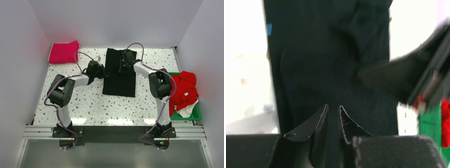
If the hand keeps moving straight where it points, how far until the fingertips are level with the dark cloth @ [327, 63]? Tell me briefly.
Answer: Still 7.4 cm.
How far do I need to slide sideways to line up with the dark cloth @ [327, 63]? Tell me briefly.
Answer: Around 0.9 cm left.
